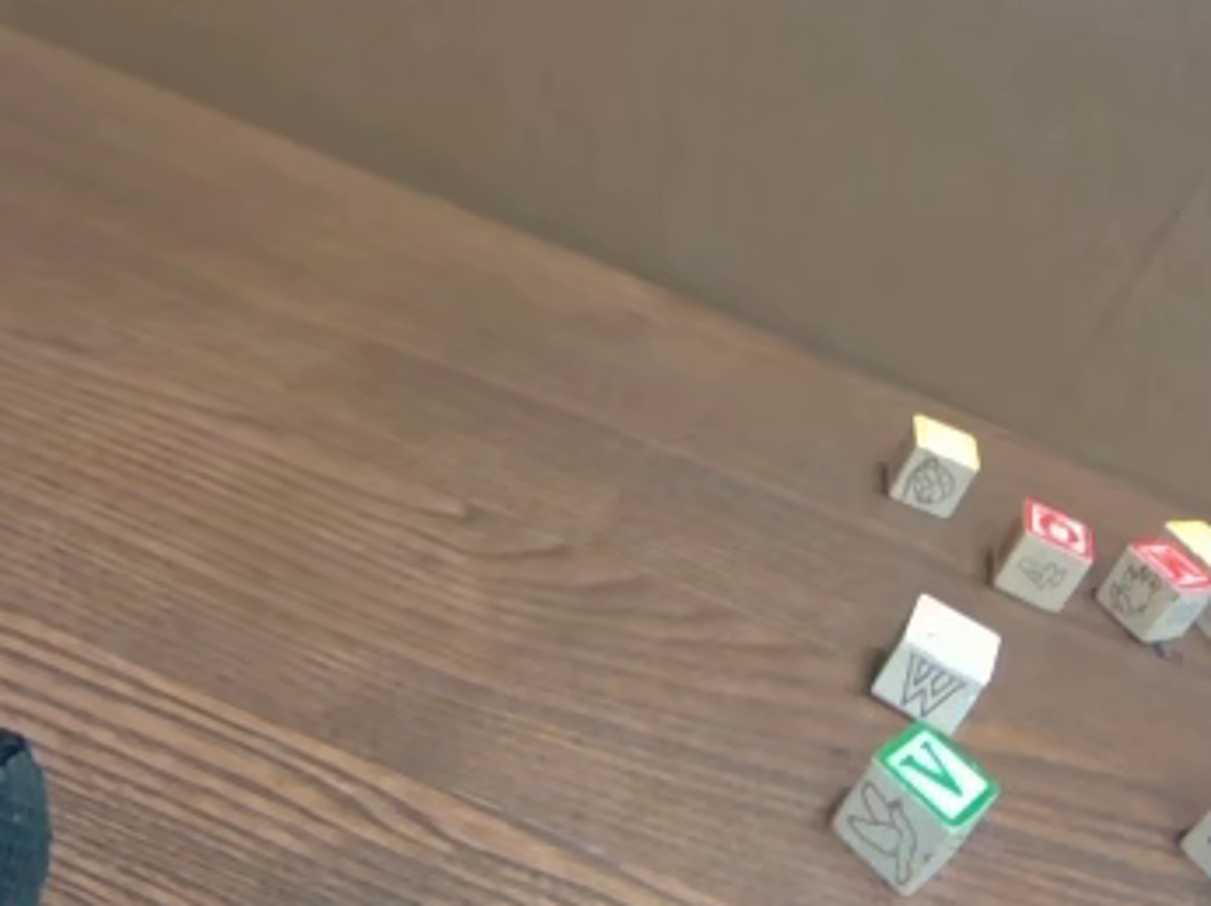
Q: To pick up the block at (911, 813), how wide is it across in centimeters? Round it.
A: 4
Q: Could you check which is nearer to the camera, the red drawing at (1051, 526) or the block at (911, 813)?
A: block
